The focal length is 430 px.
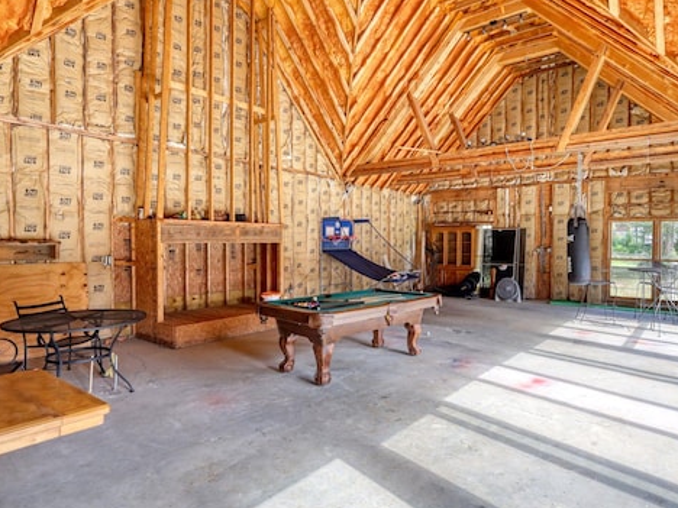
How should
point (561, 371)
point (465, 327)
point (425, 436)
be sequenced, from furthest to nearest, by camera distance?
point (465, 327) > point (561, 371) > point (425, 436)

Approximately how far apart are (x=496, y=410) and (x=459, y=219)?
31.6 ft

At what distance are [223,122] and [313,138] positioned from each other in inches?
95.8

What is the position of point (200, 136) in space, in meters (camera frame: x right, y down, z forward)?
(-2.48, -2.12, 7.73)

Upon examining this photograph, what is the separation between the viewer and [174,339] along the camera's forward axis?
6.24 meters

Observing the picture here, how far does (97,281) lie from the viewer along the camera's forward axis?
21.5 ft

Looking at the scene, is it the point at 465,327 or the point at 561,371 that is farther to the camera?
the point at 465,327

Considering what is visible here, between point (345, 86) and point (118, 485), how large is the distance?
7.23m

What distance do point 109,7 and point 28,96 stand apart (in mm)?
1897

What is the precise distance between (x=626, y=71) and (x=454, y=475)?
699 cm

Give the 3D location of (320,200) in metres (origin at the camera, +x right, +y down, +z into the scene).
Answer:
(-0.42, -1.29, 10.26)

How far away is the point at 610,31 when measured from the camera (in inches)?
212

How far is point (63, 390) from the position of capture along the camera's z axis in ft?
7.38

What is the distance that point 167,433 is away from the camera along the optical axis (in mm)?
3581

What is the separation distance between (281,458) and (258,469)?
0.68ft

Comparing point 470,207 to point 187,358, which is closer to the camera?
point 187,358

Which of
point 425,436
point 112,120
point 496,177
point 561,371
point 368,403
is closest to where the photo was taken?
point 425,436

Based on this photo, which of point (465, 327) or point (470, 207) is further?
point (470, 207)

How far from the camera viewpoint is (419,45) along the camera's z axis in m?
8.29

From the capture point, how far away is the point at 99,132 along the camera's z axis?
21.3 feet

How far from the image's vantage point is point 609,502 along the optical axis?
2.64m

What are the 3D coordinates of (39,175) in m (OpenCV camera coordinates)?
(-4.12, -1.08, 5.95)

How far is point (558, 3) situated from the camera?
5.98 meters
